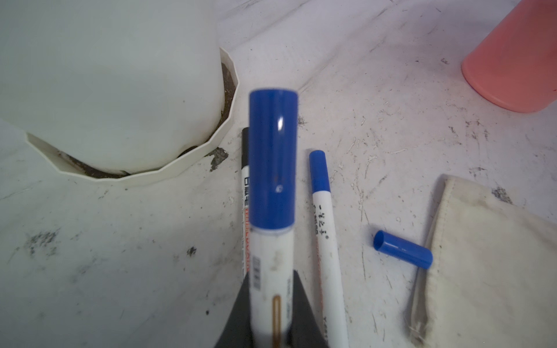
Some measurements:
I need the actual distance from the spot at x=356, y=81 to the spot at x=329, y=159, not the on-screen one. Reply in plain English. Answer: Just about 10.5 centimeters.
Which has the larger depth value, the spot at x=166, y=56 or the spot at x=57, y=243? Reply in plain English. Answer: The spot at x=57, y=243 is deeper.
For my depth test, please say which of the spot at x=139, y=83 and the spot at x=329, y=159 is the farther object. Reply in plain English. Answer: The spot at x=329, y=159.
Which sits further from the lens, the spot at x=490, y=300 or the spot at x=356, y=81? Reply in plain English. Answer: The farther one is the spot at x=356, y=81.
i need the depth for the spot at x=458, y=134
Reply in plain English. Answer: That's 19.4 centimeters.
